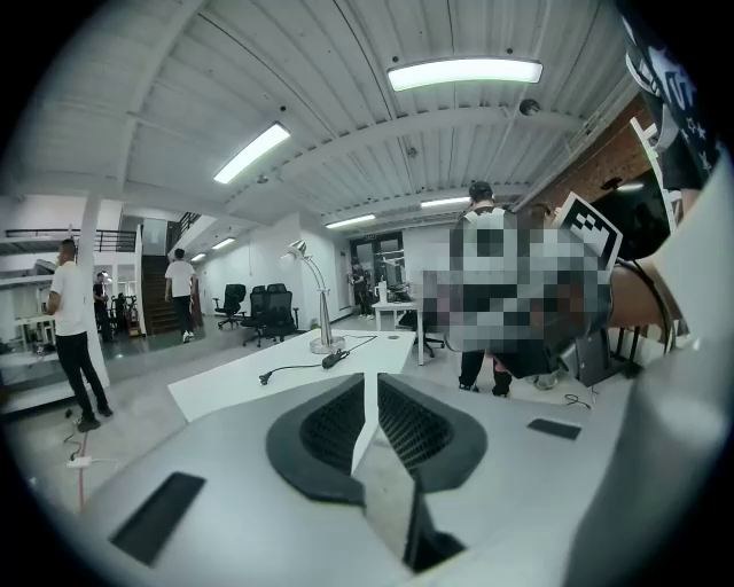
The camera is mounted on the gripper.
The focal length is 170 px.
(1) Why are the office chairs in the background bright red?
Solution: They're not red; they're black.
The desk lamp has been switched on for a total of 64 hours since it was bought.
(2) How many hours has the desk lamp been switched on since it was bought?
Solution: It has been switched on for 64 hours.
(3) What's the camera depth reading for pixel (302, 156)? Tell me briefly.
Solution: About 1.98 m.
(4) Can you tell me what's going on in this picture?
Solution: It's a fisheye view from a gripper in a bright, open workspace, with a lamp on a white table ahead and several people standing or walking around.
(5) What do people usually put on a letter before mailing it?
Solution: A postage stamp
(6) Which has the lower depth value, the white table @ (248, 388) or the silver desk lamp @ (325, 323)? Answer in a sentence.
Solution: The white table sits closer.
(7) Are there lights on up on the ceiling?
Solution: Yes, several long ceiling lights are on.
